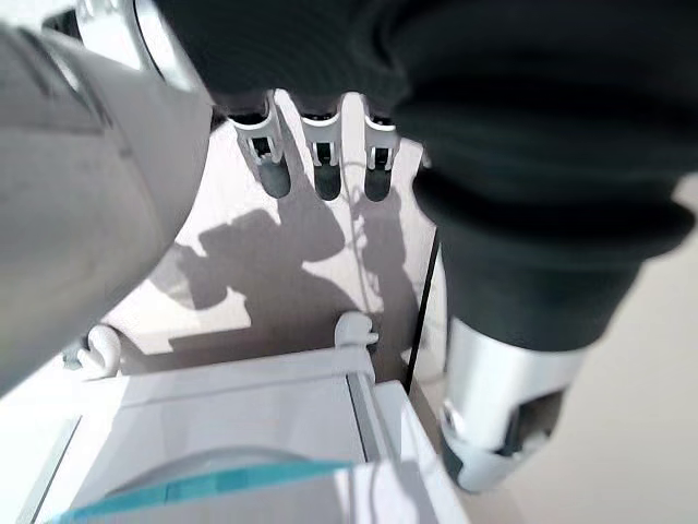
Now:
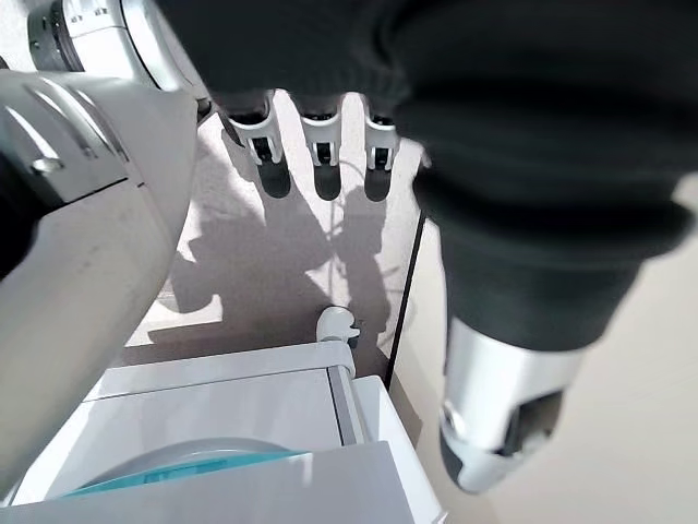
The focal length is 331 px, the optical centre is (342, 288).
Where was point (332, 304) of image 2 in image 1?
[349, 308]
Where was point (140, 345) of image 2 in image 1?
[161, 353]
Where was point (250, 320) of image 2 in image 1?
[268, 326]
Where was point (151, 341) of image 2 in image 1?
[171, 348]
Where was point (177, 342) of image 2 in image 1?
[197, 349]
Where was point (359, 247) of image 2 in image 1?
[374, 249]
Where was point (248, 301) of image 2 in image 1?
[265, 307]
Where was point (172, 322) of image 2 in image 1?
[192, 329]
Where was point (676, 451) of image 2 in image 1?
out of view
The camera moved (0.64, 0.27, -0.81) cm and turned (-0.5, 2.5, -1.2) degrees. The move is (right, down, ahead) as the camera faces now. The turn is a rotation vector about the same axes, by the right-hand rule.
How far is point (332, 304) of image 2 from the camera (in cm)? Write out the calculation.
Match in image 1: (349, 308)
Lens distortion: small
Corrected for the turn = (349, 308) rotated by (0.5, -2.5, 1.2) degrees = (334, 305)
Shift in x = 334 − 332 = 2 px, too small to triangulate
Depth by eye ≈ 86.0 cm
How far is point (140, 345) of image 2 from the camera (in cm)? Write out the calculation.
Match in image 1: (161, 353)
Lens distortion: small
Corrected for the turn = (161, 353) rotated by (0.5, -2.5, 1.2) degrees = (141, 348)
Shift in y = 348 − 345 = 3 px, too small to triangulate
Depth by eye ≈ 84.3 cm
